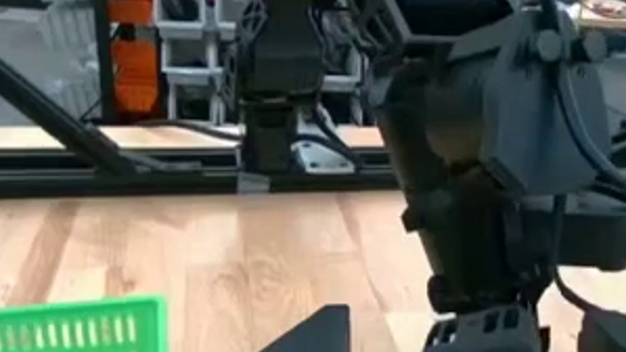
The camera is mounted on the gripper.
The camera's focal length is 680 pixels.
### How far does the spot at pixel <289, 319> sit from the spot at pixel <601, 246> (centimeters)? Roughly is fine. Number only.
23

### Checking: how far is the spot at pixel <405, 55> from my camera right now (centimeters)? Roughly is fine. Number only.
32

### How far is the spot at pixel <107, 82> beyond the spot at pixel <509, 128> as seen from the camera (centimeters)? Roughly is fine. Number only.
243

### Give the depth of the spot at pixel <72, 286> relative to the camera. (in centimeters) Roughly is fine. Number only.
51

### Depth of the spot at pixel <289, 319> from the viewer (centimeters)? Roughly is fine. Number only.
48

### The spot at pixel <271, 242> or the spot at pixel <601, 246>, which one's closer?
spot at pixel <601, 246>

